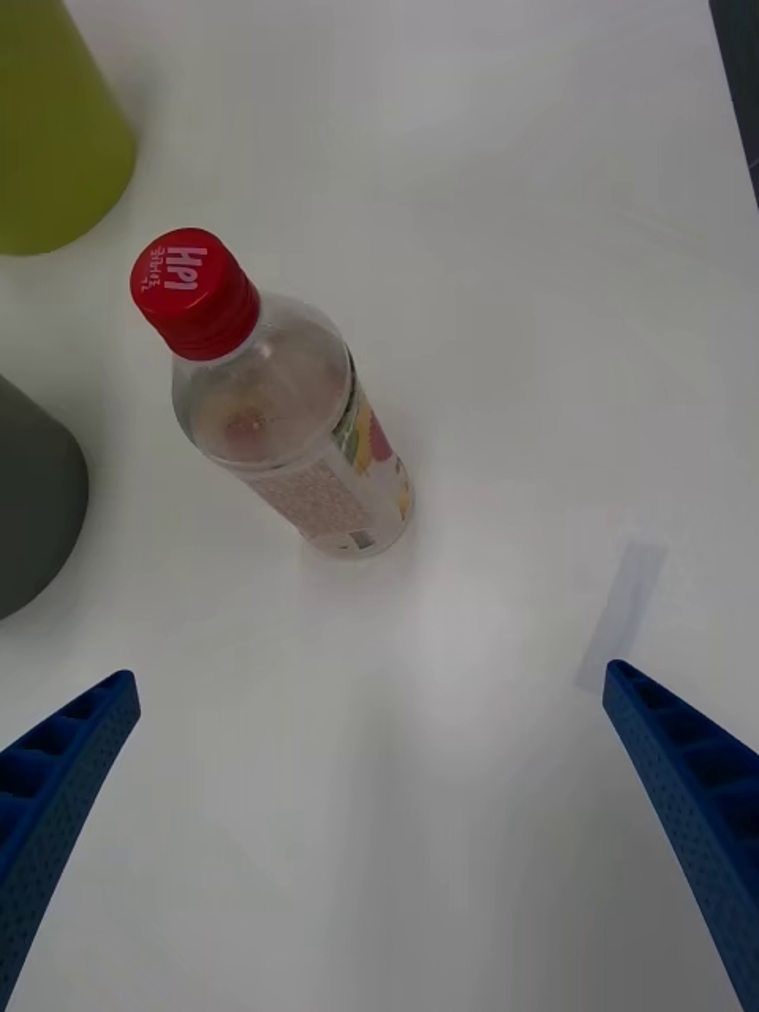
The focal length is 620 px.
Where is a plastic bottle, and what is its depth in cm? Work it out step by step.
Location: (285, 410)
Opposite edges: (215, 461), (330, 322)
Apparent size = √((330 - 215)² + (461 - 322)²) = 180 px
Real size ≈ 6.4 cm
Depth = focal length × real size / apparent size = 620 × 6.4 / 180 = 22.0 cm
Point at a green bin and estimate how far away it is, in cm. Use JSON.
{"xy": [48, 127], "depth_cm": 40.8}
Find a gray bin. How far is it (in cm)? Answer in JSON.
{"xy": [32, 498], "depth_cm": 35.6}
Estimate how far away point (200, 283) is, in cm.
16.8
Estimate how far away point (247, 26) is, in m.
0.501
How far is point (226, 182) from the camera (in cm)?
45.8
